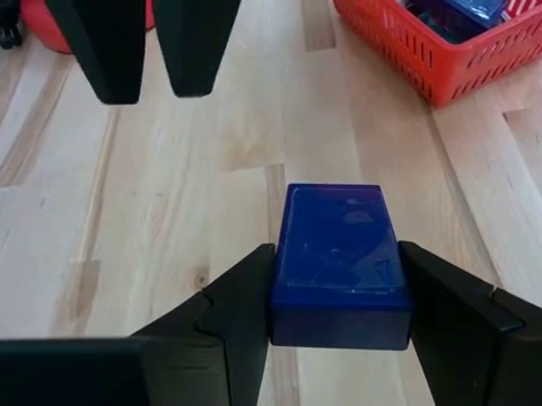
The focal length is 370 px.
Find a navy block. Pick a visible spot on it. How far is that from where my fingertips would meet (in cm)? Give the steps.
Where the fingertips would meet: pixel (343, 262), depth ≈ 10.9 cm
Navy block: pixel (340, 262), depth ≈ 9.5 cm
Ahead = object depth − fingertip depth = 9.5 − 10.9 = -1.4 cm
Right of the fingertips ≈ -0.2 cm
Down from the fingertips ≈ -0.3 cm
Straight-line distance = √(ahead² + right² + down²) = √((-1.4)² + (-0.2)² + (-0.3)²) = 1.4 cm
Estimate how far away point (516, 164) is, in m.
0.199
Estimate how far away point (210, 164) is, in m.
0.231
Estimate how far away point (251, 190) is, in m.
0.217
